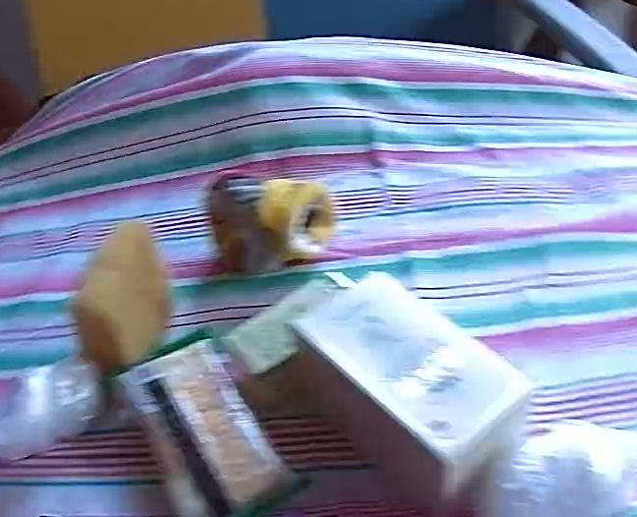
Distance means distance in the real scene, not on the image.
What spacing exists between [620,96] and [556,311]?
280 mm

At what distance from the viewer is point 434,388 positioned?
8.77 inches

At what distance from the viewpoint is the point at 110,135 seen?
464mm

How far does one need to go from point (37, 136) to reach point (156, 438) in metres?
0.339

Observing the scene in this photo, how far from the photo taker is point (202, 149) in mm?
448

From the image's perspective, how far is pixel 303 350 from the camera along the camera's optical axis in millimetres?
259

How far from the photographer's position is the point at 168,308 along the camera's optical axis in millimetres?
323

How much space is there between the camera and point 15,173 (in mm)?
469

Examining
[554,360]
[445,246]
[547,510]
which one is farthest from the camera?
[445,246]

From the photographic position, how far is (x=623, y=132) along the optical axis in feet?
1.480

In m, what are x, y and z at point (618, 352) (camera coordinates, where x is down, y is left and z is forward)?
(0.046, -0.158, 0.287)

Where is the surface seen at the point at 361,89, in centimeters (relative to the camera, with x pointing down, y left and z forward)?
(-13.2, -3.2, 45.9)

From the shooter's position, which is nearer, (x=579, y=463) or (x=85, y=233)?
(x=579, y=463)

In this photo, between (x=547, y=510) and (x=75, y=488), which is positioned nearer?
(x=547, y=510)

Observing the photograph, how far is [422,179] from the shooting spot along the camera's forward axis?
1.367ft

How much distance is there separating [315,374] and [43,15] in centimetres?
86.9

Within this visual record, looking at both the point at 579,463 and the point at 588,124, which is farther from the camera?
the point at 588,124

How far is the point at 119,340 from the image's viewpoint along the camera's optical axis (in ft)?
0.927

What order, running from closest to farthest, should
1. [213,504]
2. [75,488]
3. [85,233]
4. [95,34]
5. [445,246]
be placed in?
[213,504]
[75,488]
[445,246]
[85,233]
[95,34]

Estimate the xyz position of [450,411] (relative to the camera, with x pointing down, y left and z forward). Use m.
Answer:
(0.056, -0.049, 0.214)

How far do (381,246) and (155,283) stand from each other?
0.139m

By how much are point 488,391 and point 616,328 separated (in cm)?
12.8

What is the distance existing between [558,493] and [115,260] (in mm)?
218
